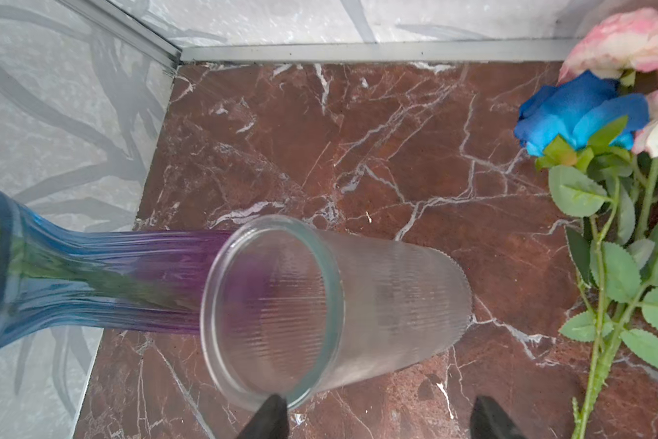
Can you say whether moving the gripper left would take it toward the blue vase at x=119, y=279?
Answer:
yes
Would moving the gripper ahead by 3 inches leave its fingertips short of the blue vase at x=119, y=279?
Answer:
yes
